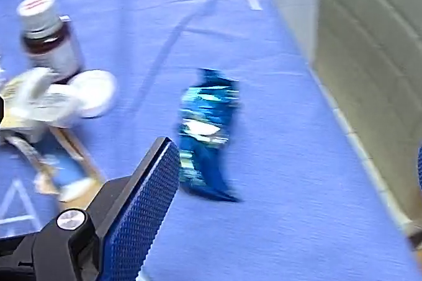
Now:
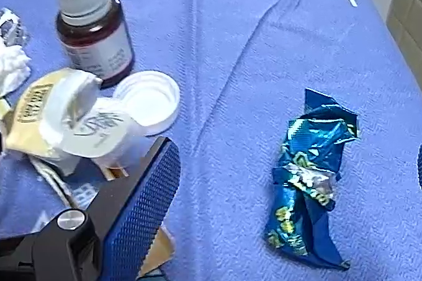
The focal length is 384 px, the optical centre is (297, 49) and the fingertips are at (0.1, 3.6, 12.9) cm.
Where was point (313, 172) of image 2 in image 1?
[205, 125]
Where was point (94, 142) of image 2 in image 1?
[50, 112]
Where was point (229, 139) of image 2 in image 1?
[154, 114]
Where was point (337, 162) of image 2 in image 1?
[227, 118]
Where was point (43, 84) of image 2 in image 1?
[15, 82]
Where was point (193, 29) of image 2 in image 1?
[126, 39]
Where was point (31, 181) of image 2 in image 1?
[8, 158]
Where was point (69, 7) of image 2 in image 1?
[30, 24]
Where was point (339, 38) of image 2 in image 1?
[242, 35]
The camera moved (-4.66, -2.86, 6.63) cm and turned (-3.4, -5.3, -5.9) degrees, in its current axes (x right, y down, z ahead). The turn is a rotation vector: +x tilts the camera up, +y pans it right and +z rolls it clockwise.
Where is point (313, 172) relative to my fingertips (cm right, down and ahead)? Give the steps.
Match in image 1: (205, 125)
Lens distortion: small
Corrected for the turn = (205, 125) rotated by (3.4, 5.3, 5.9) degrees = (237, 93)
Shift in y = 93 - 172 = -79 px
Pixels from centre = 93 - 49 = 44 px
Depth = (focal length × move down - pixels from centre × move ahead) / shift = (384 × (-2.86) - 44 × 6.63) / (-79) = (-1098.24 - 291.72) / (-79) = -1389.96 / (-79) = 17.6 cm
Right of the camera ≈ 0.8 cm
Down from the camera ≈ 5.9 cm
From the fingertips = (right, down, depth) - fingertips = (0.8, 5.9, 17.6) - (0.1, 3.6, 12.9) = (0.7, 2.3, 4.7) cm
If I closed now, would that point be between the fingertips? no
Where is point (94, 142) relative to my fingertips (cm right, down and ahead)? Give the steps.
Match in image 1: (50, 112)
Lens distortion: significant, but it mostly cancels in the depth
Corrected for the turn = (50, 112) rotated by (3.4, 5.3, 5.9) degrees = (95, 64)
Shift in y = 64 - 142 = -78 px
Pixels from centre = 64 - 49 = 15 px
Depth = (focal length × move down - pixels from centre × move ahead) / shift = (384 × (-2.86) - 15 × 6.63) / (-78) = (-1098.24 - 99.45) / (-78) = -1197.69 / (-78) = 15.4 cm
Right of the camera ≈ -9.3 cm
Down from the camera ≈ 4.3 cm
From the fingertips = (right, down, depth) - fingertips = (-9.3, 4.3, 15.4) - (0.1, 3.6, 12.9) = (-9.4, 0.7, 2.5) cm
If I closed now, would that point be between the fingertips? no
